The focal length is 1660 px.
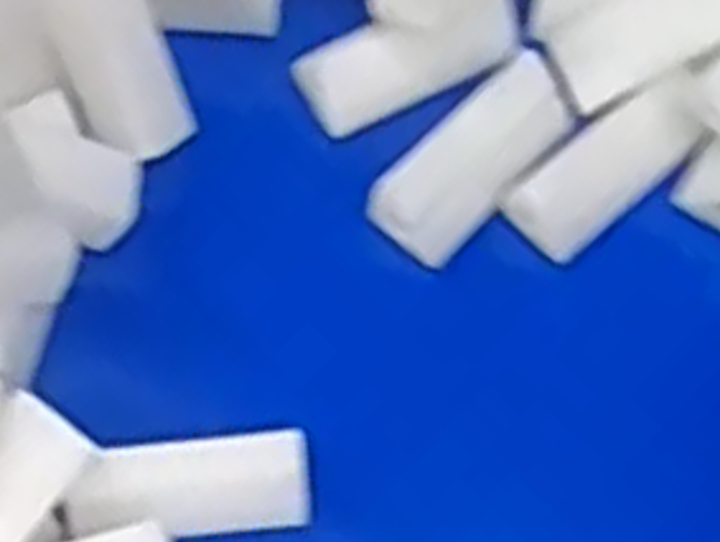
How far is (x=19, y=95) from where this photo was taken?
333mm

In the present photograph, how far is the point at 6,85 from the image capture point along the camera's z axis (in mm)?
330

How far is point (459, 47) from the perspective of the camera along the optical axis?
13.96 inches

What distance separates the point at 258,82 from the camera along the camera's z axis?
36.2cm

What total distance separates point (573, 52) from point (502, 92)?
2.0cm

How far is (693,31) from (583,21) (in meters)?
0.023

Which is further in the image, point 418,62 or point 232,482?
point 418,62

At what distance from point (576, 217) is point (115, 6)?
0.341 feet

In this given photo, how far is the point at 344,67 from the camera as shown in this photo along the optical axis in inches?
13.79

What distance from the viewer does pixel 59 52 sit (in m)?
0.336

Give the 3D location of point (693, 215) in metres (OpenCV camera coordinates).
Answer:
(0.069, -0.011, 0.352)

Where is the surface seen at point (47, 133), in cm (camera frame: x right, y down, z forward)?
(-6.4, -2.8, 33.6)

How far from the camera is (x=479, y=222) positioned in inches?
13.61

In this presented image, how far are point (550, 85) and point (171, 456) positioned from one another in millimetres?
113

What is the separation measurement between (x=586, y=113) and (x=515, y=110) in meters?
0.016

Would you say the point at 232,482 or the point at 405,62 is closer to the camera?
the point at 232,482

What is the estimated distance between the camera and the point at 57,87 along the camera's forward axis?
33.8 cm

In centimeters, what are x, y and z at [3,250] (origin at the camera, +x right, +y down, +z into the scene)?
(-6.4, -0.4, 29.8)

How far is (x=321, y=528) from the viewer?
32.5 centimetres
